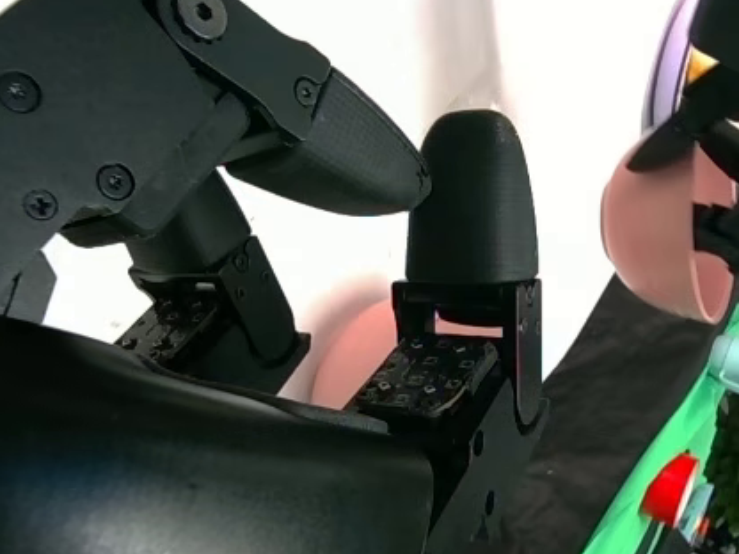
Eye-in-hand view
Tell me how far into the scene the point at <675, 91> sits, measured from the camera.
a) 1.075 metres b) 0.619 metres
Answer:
b
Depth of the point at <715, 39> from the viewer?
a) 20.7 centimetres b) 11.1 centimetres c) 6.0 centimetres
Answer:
a
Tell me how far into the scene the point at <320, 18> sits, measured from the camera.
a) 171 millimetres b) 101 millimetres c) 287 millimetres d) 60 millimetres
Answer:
c
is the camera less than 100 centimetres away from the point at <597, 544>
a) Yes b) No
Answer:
a
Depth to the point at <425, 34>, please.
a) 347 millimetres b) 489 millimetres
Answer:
a
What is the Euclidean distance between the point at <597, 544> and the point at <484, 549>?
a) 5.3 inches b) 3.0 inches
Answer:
a
